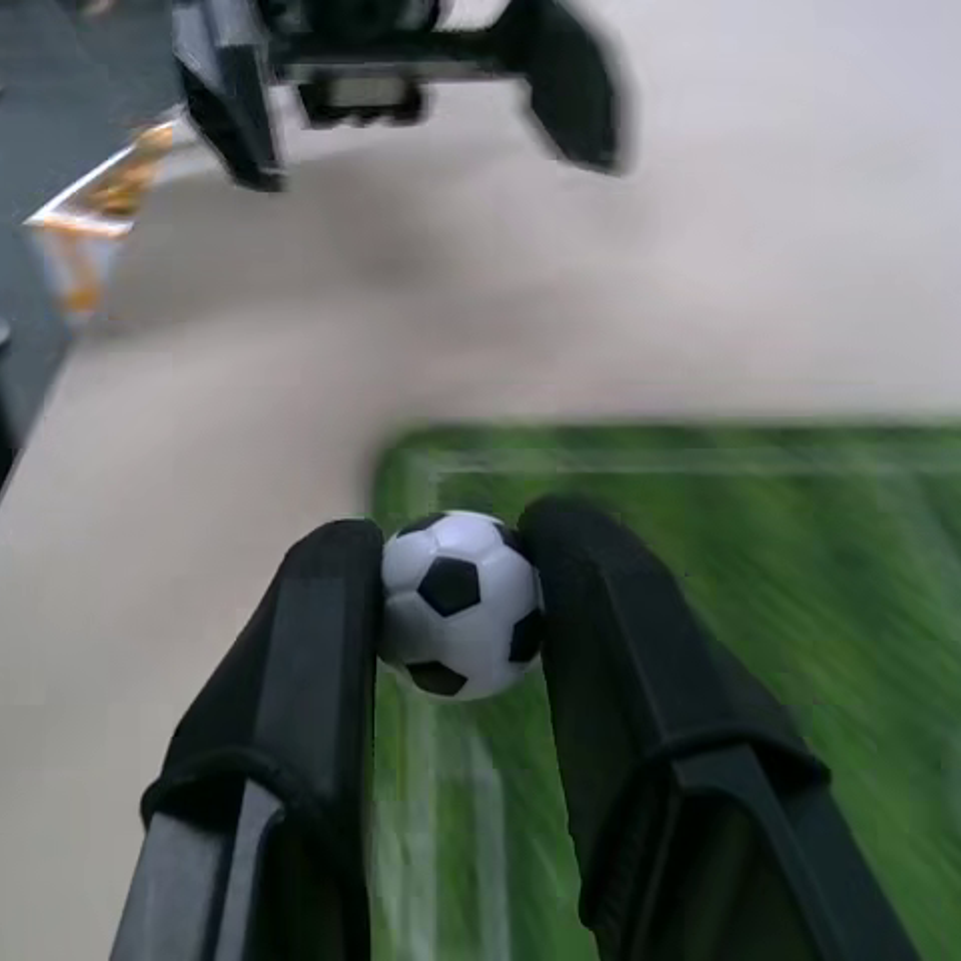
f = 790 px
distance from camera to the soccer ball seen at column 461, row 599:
86 millimetres
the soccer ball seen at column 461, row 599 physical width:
17 millimetres
